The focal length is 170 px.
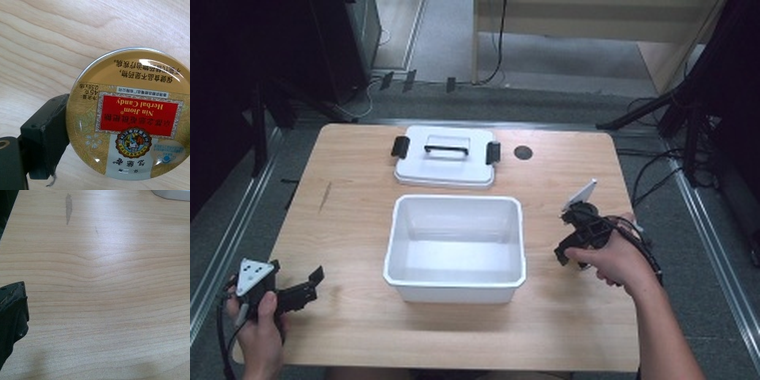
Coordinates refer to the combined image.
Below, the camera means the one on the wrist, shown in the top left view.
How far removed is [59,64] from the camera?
0.463 ft

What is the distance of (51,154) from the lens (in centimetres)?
7.5

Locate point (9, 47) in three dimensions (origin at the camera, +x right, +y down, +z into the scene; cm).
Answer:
(-6.5, -3.6, 14.1)

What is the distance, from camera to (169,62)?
0.07m

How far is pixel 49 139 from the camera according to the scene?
73 mm

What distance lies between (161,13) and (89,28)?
0.183ft

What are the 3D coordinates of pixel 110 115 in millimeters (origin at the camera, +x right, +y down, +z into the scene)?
(8, 10, 82)

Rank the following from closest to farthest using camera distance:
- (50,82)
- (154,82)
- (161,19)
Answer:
(154,82) < (161,19) < (50,82)

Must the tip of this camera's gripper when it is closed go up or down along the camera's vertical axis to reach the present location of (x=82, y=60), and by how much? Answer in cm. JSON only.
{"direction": "up", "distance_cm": 3.4}

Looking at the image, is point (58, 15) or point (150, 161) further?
point (58, 15)

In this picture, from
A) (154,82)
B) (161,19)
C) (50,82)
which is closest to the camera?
(154,82)

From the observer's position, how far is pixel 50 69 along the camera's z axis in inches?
5.62

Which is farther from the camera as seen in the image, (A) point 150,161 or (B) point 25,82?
(B) point 25,82

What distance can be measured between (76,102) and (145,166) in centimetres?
4.9

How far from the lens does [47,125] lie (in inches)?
2.82

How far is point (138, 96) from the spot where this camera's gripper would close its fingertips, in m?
0.03

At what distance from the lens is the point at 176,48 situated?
129 mm

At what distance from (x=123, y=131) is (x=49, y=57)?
8.9 centimetres

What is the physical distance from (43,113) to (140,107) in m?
0.04

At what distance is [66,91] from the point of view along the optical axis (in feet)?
0.48

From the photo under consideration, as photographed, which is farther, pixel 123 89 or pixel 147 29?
pixel 147 29

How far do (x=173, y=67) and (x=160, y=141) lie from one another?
0.121ft

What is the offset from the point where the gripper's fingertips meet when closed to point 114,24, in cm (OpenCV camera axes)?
(-1.0, -6.0, 1.9)

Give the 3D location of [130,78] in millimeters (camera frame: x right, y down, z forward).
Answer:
(16, -7, 77)

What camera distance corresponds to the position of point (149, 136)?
83 mm

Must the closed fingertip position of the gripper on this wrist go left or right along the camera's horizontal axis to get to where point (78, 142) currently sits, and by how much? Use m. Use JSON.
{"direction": "left", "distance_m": 0.033}

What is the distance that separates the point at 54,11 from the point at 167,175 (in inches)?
6.82
